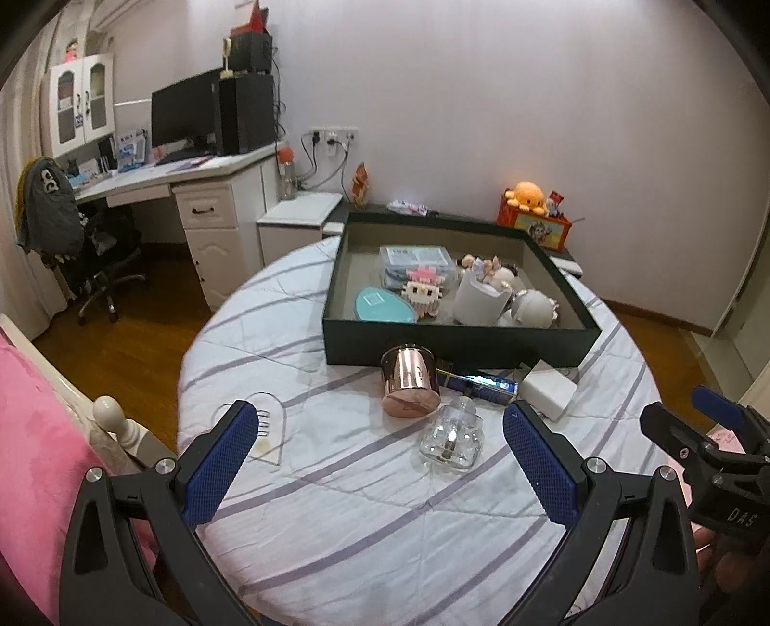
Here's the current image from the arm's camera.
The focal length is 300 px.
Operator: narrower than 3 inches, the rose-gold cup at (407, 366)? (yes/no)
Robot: yes
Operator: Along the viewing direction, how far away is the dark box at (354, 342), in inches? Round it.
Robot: About 10 inches from the camera.
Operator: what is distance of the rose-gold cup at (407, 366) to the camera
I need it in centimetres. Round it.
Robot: Maybe 22 centimetres.
